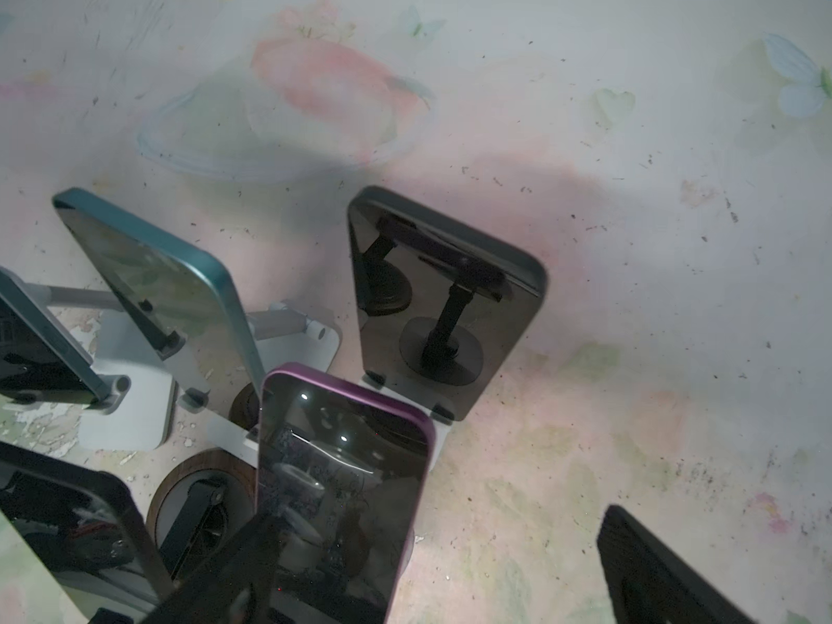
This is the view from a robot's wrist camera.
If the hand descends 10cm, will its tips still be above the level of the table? yes
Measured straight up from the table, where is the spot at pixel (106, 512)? about 13.2cm
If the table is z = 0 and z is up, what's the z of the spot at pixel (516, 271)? about 17.8cm
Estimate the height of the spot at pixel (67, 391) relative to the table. about 6.7cm
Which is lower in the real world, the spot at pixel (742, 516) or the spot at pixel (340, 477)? the spot at pixel (742, 516)
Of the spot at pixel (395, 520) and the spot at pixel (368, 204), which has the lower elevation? the spot at pixel (395, 520)
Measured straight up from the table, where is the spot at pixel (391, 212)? about 18.0cm
